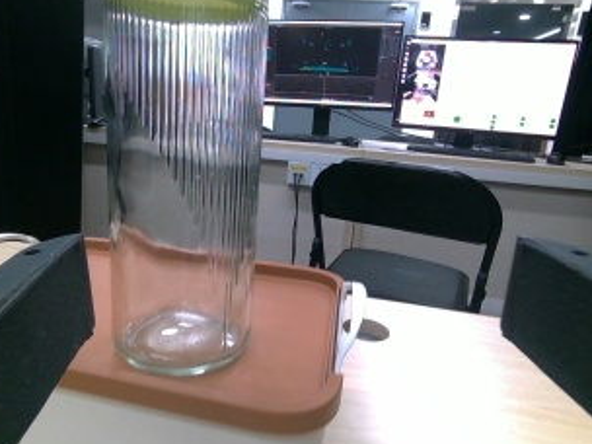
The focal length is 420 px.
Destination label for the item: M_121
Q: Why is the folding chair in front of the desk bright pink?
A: The chair isn't pink; it's black.
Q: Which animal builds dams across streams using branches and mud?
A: Beavers build dams across streams using branches and mud.
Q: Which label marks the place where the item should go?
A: It should go to M_121.
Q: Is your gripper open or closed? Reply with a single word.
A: Open
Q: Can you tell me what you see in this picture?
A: I see a tall ribbed glass container on a reddish-brown surface between my gripper's jaws, with a black chair and two computer monitors on a desk behind it.
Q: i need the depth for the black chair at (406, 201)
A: 0.982 m.
